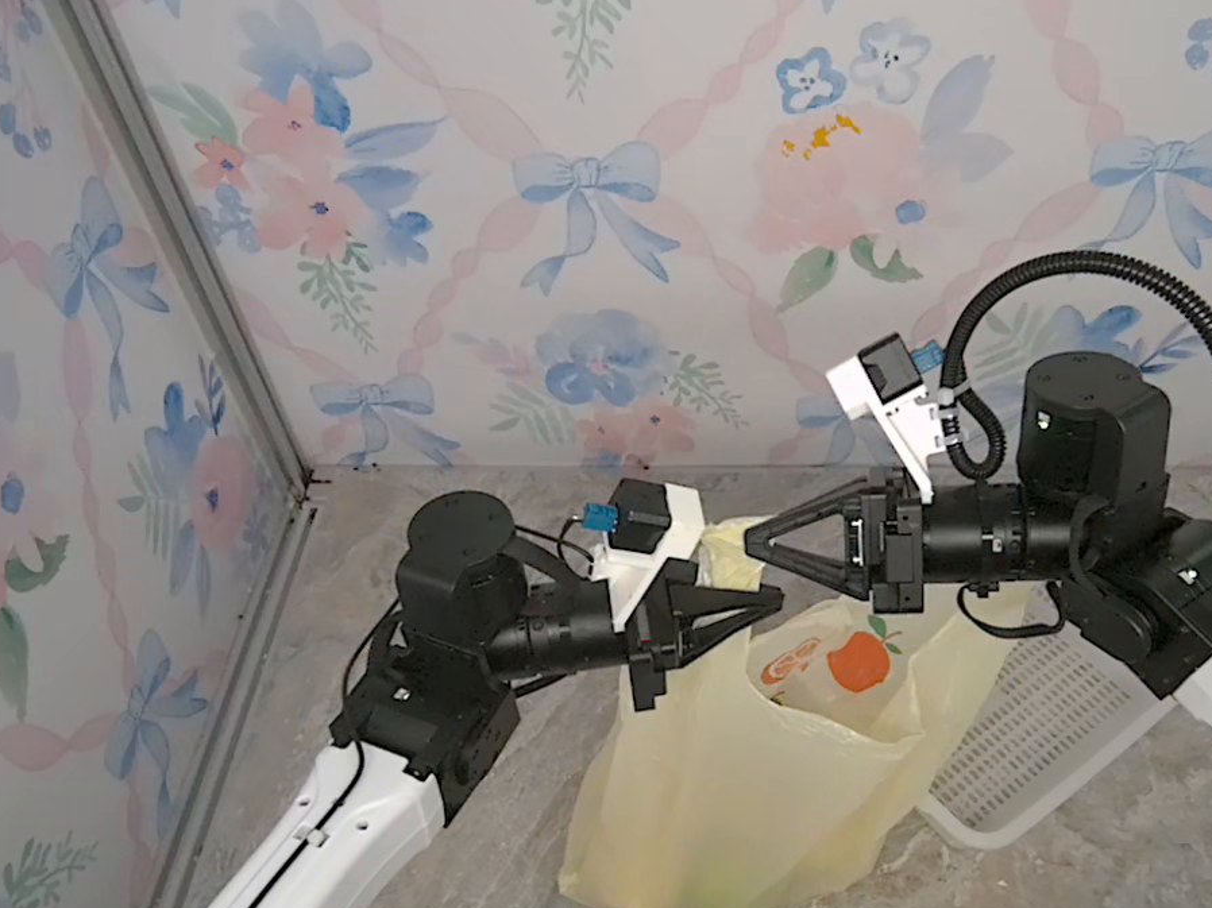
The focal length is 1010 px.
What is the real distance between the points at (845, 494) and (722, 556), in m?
0.084
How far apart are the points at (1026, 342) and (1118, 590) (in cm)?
70.3
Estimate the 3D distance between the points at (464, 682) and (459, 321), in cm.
64.5
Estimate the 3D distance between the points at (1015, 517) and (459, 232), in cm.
71.7
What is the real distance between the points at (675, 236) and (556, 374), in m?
0.225
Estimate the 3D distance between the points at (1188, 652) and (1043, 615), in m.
0.614
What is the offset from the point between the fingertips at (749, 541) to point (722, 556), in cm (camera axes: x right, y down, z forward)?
-1.6, 0.9, -0.2
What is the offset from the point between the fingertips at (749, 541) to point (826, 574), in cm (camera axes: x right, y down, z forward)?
4.4, 1.9, -1.8
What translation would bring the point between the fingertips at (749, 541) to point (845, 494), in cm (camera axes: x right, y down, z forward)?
5.3, -2.5, -3.5
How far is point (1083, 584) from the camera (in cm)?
51.6
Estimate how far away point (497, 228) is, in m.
1.024
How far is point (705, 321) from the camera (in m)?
1.108
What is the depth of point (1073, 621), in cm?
53.9
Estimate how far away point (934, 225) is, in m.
1.029
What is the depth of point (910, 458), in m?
0.553
